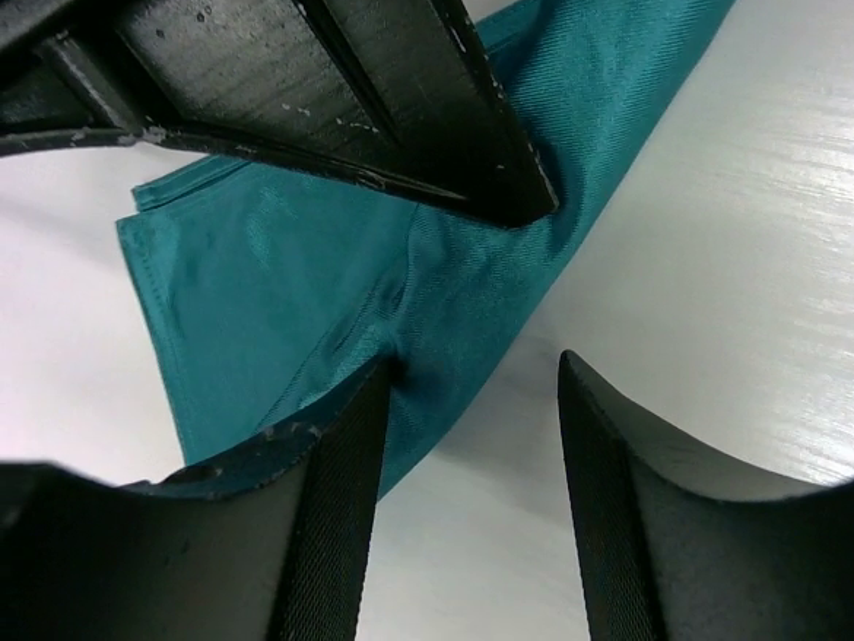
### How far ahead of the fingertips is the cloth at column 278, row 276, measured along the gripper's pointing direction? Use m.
about 0.047 m

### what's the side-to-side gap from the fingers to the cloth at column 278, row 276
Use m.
left by 0.065 m

